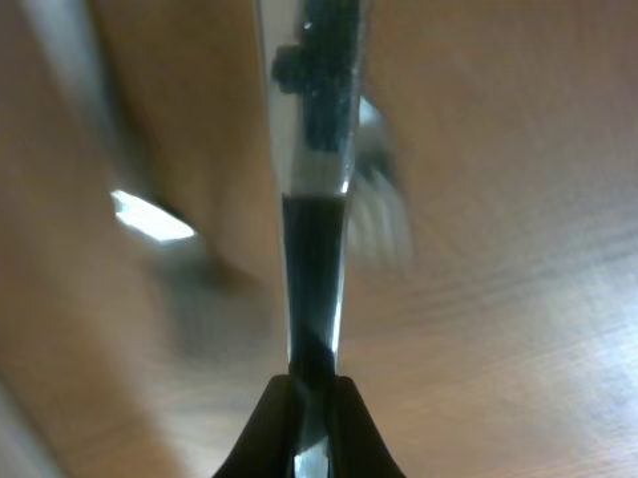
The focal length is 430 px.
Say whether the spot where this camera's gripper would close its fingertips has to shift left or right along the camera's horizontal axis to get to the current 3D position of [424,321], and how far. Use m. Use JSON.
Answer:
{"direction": "right", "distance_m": 0.043}

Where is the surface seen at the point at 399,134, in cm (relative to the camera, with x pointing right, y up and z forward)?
(2.8, 3.6, 14.9)

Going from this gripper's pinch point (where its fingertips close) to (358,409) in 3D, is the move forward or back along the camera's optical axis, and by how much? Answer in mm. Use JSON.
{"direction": "back", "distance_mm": 20}

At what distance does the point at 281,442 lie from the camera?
6.6 centimetres

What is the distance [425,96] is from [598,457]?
151 millimetres

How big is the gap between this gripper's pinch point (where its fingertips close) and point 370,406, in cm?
9.7

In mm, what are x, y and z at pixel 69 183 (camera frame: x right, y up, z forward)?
(-108, 24, 183)

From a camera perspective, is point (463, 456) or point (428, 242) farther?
point (463, 456)

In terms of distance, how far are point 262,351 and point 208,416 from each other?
0.049m

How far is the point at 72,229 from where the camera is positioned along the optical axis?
0.189 metres

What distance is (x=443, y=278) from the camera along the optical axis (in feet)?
0.523

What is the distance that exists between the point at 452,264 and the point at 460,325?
0.080 feet

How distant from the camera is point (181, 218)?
176mm

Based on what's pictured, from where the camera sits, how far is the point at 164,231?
0.588ft

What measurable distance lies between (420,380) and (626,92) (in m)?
0.121

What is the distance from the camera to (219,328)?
0.614 ft

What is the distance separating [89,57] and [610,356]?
22.3 centimetres

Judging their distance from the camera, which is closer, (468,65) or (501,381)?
(468,65)

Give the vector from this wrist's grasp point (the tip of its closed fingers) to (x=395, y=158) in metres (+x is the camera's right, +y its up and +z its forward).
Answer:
(0.029, 0.062, 0.056)

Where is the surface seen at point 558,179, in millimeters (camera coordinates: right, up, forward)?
(78, 19, 142)

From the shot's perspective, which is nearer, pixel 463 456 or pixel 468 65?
pixel 468 65

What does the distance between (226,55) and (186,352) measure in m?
0.128

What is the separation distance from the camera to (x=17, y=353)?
21.9cm

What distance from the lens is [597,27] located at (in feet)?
0.420

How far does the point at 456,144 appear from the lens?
14.5 cm
